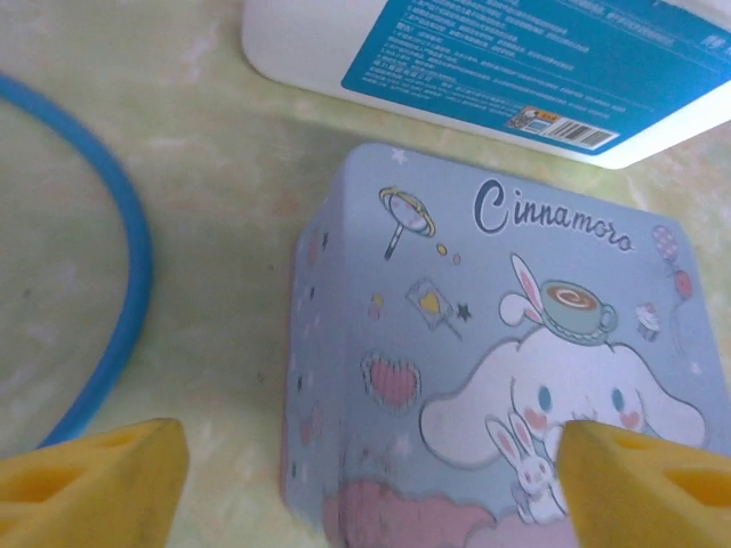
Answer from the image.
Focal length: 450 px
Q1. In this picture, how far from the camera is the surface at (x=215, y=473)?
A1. I'd say 16.9 cm.

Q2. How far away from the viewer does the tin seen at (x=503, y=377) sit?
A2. Close to 14.5 cm.

